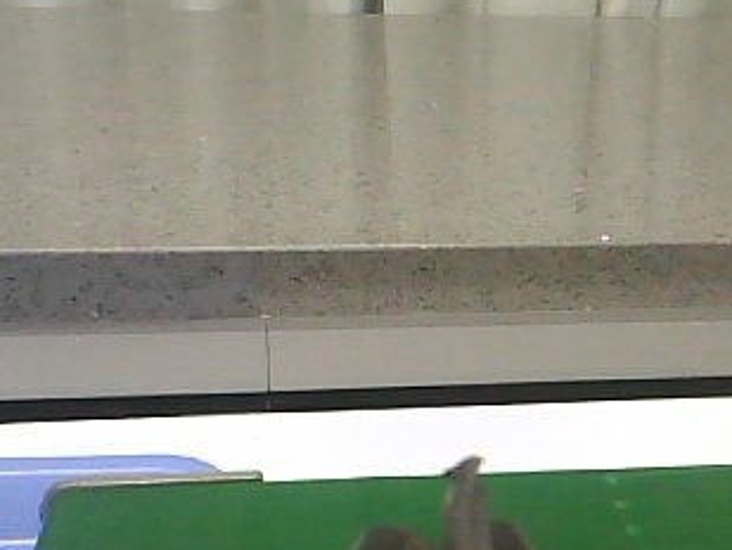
<question>Determine the additional camera distance of pixel (709, 344) over pixel (519, 548).
(A) 4.57 meters
(B) 0.51 meters
(C) 2.21 meters
(D) 1.06 meters</question>
<answer>(B) 0.51 meters</answer>
